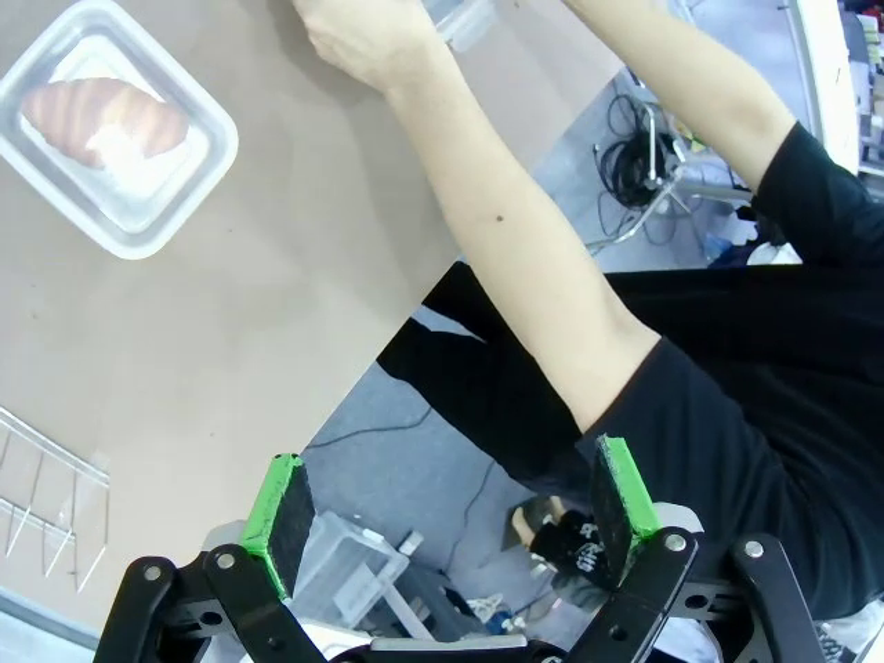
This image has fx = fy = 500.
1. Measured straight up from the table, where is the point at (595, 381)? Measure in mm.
It's 241 millimeters up.
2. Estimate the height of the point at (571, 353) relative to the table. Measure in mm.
Its height is 223 millimeters.
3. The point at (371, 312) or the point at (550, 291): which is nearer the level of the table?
It's the point at (371, 312).
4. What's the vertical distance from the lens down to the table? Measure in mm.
The camera is at 447 millimeters.
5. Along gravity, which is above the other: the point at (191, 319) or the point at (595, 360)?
It's the point at (595, 360).
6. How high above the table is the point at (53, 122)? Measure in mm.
Its height is 31 millimeters.
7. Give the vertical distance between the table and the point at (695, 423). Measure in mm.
It's 312 millimeters up.
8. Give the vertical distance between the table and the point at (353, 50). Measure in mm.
It's 101 millimeters up.
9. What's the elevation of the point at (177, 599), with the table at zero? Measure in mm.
Its height is 371 millimeters.
